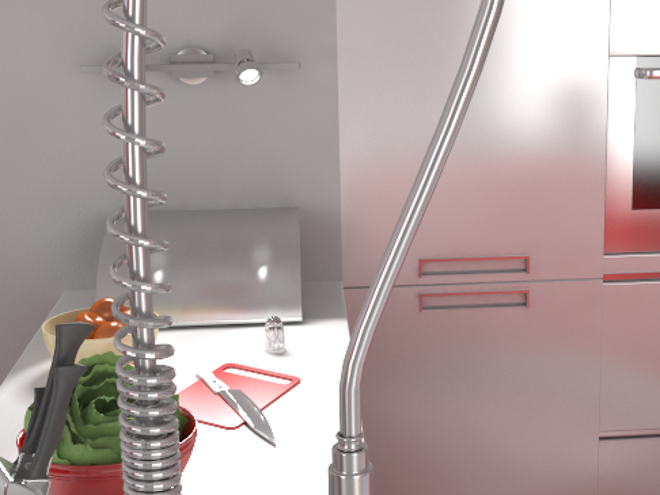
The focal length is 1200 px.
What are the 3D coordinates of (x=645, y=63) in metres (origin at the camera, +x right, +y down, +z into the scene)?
(0.70, -0.41, 2.62)

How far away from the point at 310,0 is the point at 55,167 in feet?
2.15

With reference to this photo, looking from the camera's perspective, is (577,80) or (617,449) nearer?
(577,80)

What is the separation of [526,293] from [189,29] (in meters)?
0.95

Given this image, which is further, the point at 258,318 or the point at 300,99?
the point at 300,99

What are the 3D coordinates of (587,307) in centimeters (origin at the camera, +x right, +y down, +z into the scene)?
(59, 14, 275)

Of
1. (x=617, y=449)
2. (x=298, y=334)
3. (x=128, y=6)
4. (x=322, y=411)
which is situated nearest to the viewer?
(x=128, y=6)

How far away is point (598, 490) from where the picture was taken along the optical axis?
2863 millimetres

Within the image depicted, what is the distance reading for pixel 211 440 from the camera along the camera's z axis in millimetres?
1862

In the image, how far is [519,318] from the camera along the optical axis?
275 centimetres

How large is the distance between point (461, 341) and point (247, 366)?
0.75 m

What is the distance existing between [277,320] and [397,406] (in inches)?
25.6

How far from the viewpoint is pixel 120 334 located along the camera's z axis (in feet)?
2.32

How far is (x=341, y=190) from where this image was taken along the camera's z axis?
267 centimetres

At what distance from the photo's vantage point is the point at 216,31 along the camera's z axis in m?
2.58

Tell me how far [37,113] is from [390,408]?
1.02 m

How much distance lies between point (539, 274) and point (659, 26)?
62cm

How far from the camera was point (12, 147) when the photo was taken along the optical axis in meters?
2.63

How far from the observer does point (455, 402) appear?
280 centimetres

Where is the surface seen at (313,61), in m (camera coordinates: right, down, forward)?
(-0.04, -0.40, 2.60)

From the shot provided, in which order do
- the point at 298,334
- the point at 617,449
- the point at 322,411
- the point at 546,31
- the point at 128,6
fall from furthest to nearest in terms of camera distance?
the point at 617,449, the point at 546,31, the point at 298,334, the point at 322,411, the point at 128,6

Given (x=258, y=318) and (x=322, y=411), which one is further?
(x=258, y=318)

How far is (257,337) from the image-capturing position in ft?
7.69
